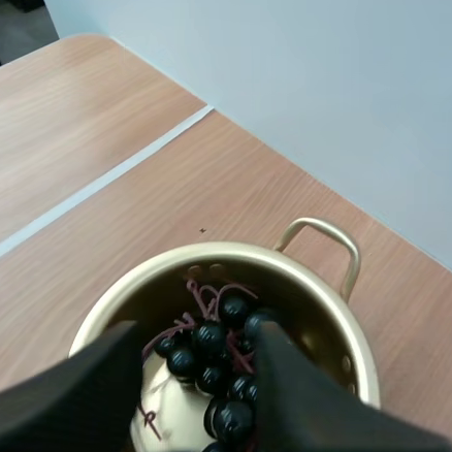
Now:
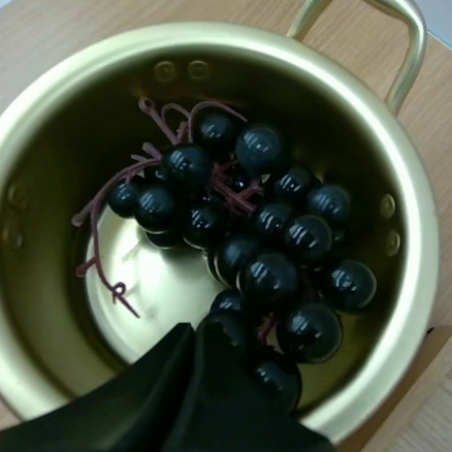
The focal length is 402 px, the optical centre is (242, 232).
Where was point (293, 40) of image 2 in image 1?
[278, 252]
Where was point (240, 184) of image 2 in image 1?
[248, 346]
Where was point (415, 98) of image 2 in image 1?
[370, 268]
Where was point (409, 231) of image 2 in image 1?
[360, 383]
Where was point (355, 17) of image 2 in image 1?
[323, 208]
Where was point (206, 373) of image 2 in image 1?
on the gripper
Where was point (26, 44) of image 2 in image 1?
[88, 233]
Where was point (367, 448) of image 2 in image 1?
out of view
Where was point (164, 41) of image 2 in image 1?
[196, 254]
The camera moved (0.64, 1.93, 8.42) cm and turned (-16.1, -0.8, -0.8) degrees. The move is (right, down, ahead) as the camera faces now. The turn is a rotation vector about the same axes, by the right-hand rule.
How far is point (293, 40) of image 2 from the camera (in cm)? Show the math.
In image 1: (278, 252)
Lens distortion: small
With the camera's turn undone = (278, 252) rotated by (16.1, 0.8, 0.8) degrees = (285, 138)
Shift in y = 138 - 40 = 98 px
Pixels from centre = 138 - 232 = -94 px
Depth = (focal length · move down - pixels from centre · move ahead) / shift = (402 · 1.93 - (-94) · 8.42) / 98 = (775.86 - (-791.48)) / 98 = 1567.34 / 98 = 16.0 cm
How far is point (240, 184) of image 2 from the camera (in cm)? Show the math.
In image 1: (248, 346)
Lens distortion: small
With the camera's turn undone = (248, 346) rotated by (16.1, 0.8, 0.8) degrees = (253, 230)
Shift in y = 230 - 184 = 46 px
Pixels from centre = 230 - 232 = -2 px
Depth = (focal length · move down - pixels from centre · move ahead) / shift = (402 · 1.93 - (-2) · 8.42) / 46 = (775.86 - (-16.84)) / 46 = 792.7 / 46 = 17.2 cm
